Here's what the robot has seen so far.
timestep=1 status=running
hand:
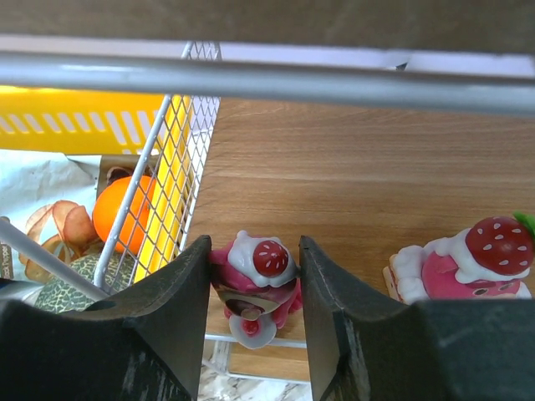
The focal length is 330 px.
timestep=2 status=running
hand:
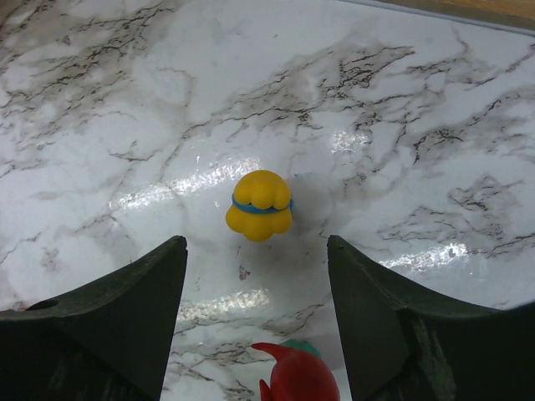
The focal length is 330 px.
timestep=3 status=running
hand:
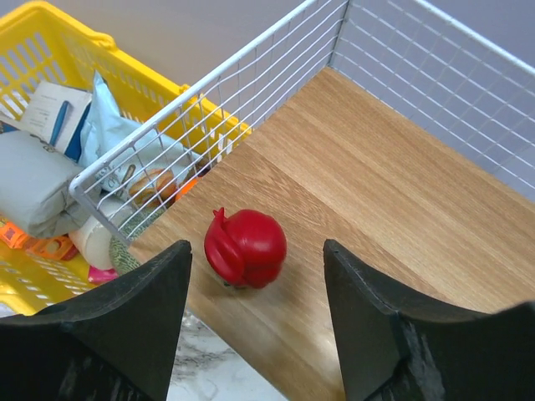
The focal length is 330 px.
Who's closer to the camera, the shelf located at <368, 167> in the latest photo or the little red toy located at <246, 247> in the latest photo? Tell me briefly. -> Closer: the little red toy
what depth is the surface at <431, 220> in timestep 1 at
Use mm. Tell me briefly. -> The depth is 192 mm.
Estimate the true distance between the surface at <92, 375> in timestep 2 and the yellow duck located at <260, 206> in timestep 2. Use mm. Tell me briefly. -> 89 mm
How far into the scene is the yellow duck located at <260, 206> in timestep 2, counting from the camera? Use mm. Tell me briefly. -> Looks like 145 mm.
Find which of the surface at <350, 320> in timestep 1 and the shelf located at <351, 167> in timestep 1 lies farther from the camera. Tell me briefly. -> Farther: the shelf located at <351, 167> in timestep 1
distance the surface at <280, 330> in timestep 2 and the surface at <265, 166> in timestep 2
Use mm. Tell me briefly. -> About 95 mm apart.
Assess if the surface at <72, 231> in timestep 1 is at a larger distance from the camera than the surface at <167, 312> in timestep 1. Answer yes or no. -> yes
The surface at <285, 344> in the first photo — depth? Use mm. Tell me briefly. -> It's about 168 mm away.
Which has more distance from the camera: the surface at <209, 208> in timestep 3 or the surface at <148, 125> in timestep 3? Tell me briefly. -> The surface at <209, 208> in timestep 3.
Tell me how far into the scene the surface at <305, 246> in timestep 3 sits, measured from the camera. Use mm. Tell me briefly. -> Approximately 186 mm.
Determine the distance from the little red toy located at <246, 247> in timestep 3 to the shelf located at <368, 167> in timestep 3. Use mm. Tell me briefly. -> I get 116 mm.
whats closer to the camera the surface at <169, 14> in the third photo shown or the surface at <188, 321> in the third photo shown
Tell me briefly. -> The closer one is the surface at <169, 14> in the third photo shown.
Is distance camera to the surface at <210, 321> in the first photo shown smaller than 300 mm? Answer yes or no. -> yes
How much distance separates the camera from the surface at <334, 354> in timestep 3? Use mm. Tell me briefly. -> Its depth is about 163 mm.
